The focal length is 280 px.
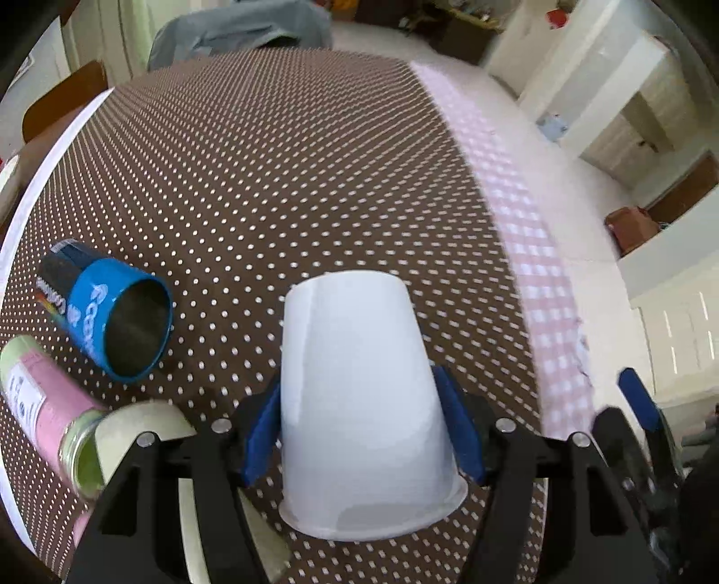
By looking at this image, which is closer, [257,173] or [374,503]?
[374,503]

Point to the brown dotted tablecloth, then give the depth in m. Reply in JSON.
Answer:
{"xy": [292, 180], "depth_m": 0.214}

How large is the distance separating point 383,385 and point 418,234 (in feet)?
0.526

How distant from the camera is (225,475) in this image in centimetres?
5.5

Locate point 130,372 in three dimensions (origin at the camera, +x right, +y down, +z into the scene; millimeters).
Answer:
(-128, 40, 109)

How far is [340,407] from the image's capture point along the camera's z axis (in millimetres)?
80

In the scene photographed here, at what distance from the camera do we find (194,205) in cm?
19.0

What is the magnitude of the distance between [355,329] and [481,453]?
56mm

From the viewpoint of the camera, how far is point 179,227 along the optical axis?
18.1 centimetres

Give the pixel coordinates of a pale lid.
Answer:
(139, 426)

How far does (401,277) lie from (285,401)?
5.27 inches

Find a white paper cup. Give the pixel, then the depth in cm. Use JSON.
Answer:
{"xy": [359, 404], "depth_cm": 8.1}

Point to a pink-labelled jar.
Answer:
(59, 413)

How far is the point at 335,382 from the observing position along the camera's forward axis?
0.084m

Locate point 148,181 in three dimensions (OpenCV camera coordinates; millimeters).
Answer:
(-207, -116, 190)

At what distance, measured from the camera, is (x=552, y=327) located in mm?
216

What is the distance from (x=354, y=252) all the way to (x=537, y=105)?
3003 mm

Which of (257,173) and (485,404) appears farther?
(257,173)

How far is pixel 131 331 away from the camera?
11.0cm

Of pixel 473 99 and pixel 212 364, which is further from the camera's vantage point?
pixel 473 99

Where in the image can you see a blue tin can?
(122, 324)

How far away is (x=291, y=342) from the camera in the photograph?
0.324 ft
